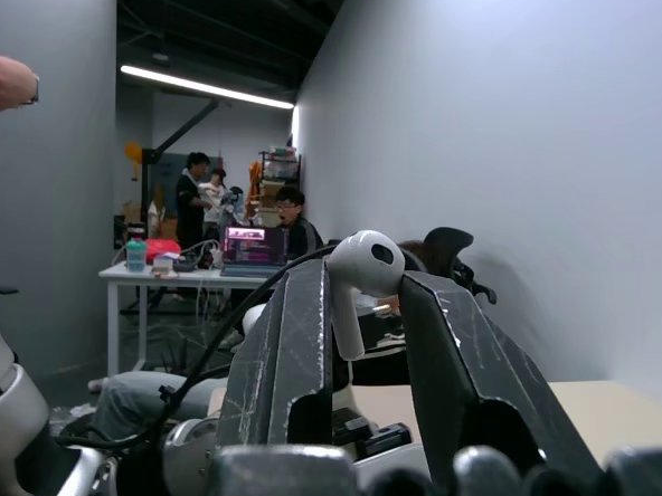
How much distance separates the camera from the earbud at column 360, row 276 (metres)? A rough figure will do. Roughly 0.10 metres.
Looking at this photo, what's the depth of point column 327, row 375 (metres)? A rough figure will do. 0.06 metres from the camera.
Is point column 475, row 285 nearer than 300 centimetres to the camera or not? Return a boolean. true
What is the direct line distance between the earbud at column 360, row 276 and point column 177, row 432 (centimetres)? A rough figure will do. 23 centimetres or so.
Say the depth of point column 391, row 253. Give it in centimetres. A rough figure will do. About 10 centimetres.
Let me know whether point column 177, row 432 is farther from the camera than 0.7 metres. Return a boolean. false
